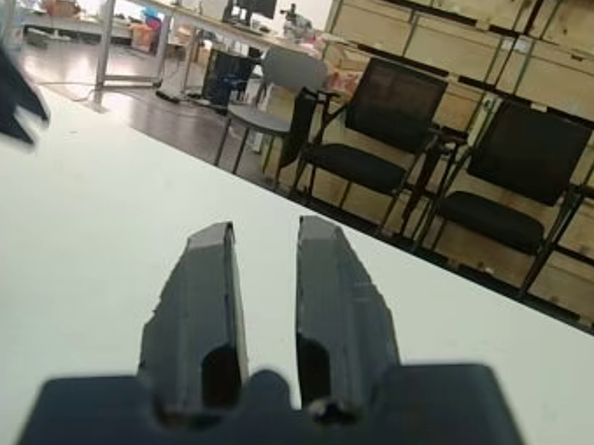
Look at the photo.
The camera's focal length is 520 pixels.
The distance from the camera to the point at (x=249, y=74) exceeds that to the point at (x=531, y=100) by 1.55 metres.
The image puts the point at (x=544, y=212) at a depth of 2.66 metres.
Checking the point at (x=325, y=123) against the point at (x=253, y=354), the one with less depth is the point at (x=253, y=354).
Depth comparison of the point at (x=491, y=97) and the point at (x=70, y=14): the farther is the point at (x=70, y=14).
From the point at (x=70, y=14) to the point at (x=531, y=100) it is 3.67 metres.
